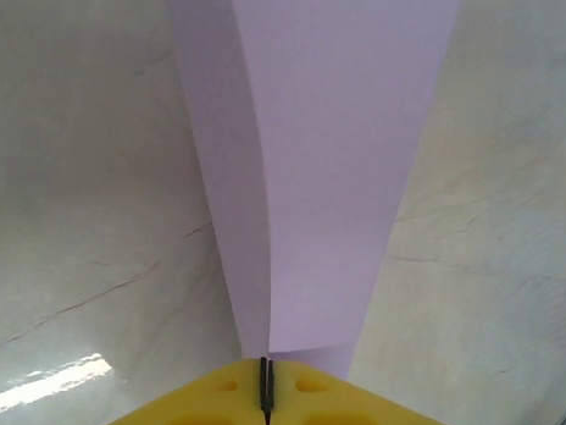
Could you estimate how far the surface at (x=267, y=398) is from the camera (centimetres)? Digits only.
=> 7.4
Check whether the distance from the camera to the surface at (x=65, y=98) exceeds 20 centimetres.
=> no
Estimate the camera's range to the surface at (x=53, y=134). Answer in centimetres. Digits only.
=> 12.2
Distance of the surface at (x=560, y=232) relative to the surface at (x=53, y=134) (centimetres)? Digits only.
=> 40.9
